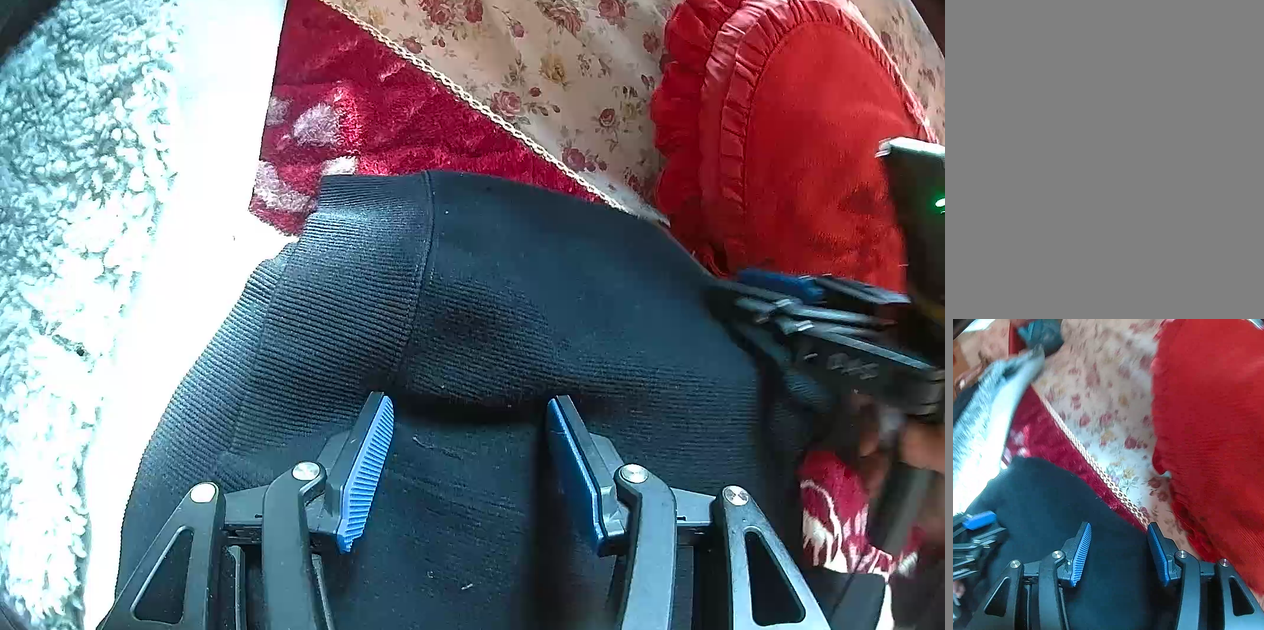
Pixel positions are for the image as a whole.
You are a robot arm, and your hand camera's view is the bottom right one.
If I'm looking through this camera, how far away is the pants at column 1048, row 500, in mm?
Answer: 155 mm
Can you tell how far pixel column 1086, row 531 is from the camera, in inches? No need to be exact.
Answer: 4 in
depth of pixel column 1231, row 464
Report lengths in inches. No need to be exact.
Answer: 3 in
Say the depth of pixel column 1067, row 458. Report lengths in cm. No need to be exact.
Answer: 21 cm
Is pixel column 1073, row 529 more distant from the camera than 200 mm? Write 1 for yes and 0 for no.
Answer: 0
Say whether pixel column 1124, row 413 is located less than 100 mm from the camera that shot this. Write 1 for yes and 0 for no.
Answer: 0
